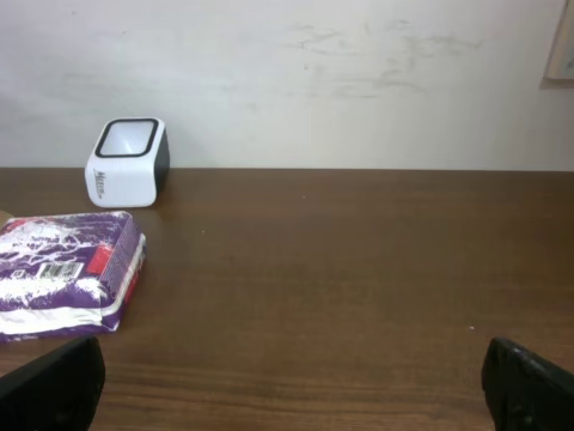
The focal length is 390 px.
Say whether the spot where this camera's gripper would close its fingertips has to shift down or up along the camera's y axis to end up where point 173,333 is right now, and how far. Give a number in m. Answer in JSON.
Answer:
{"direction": "down", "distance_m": 0.065}

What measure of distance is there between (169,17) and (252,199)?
0.898ft

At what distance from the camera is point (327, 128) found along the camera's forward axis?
59.6 cm

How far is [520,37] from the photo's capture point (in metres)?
0.513

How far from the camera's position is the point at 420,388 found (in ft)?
0.909

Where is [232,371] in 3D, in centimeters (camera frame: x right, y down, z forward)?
(-4.1, 11.8, 29.4)

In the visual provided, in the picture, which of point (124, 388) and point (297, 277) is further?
point (297, 277)

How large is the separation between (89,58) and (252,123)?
254 mm

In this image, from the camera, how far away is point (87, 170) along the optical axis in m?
0.497

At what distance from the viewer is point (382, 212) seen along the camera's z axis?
0.503 m

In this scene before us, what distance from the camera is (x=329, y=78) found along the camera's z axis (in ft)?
1.829

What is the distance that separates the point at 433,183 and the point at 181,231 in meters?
0.367

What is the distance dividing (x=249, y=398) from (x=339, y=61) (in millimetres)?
451

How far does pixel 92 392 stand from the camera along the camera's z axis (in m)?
0.092

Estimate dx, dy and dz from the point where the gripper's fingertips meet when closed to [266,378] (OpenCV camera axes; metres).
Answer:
(-0.016, 0.087, 0.193)

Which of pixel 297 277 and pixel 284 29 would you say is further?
pixel 284 29

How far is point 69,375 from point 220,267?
325 mm

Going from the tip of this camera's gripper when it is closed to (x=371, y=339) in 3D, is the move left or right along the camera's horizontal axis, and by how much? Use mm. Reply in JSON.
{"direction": "right", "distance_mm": 69}

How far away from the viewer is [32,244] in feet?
1.099

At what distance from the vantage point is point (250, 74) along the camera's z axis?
1.841 feet

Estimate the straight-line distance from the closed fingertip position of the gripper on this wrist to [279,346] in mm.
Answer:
230

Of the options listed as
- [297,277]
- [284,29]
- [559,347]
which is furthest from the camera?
[284,29]

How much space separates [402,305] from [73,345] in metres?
0.310

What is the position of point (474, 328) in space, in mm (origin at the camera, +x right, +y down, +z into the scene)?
(159, 96, 326)

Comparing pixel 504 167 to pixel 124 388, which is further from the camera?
pixel 504 167

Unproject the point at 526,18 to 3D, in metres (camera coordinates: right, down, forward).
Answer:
(0.316, -0.259, 0.501)

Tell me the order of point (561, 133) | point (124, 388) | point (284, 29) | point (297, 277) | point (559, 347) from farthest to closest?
point (561, 133) > point (284, 29) > point (297, 277) > point (559, 347) > point (124, 388)
